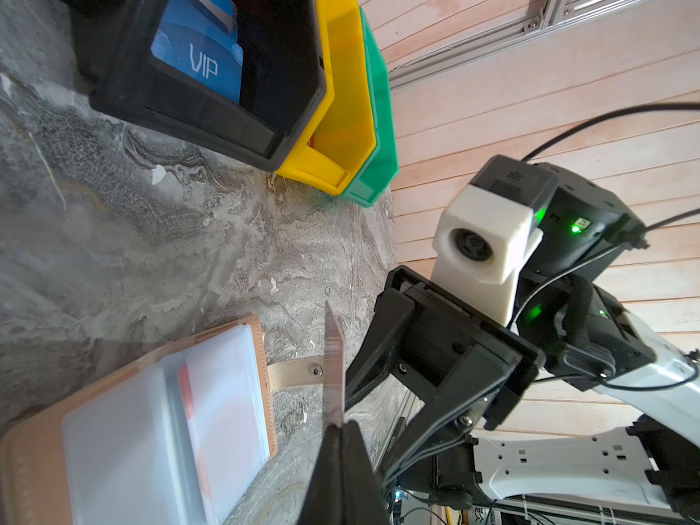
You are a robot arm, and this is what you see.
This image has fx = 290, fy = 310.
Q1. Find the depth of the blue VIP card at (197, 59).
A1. 180 mm.

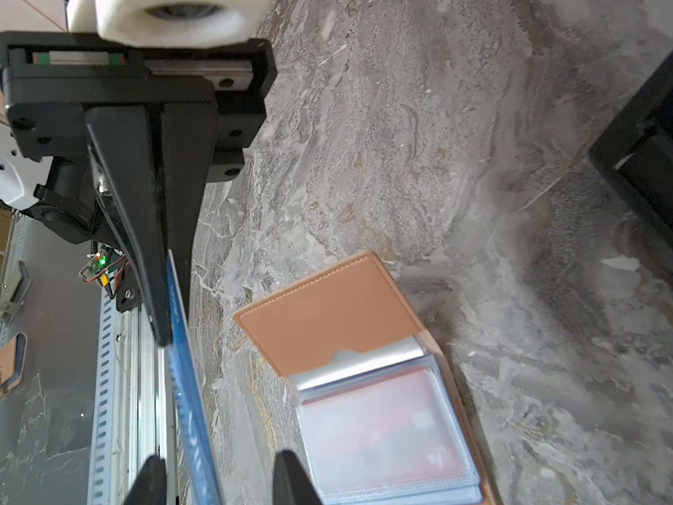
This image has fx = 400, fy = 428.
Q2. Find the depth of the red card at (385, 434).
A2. 256 mm.

